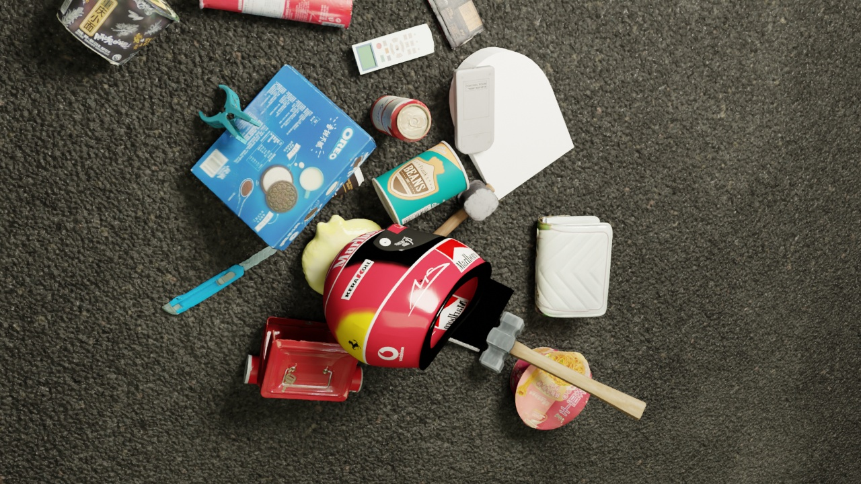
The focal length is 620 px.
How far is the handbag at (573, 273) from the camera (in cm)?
125.0
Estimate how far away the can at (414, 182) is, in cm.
110.6
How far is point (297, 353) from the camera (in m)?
1.031
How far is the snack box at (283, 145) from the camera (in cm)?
100.0
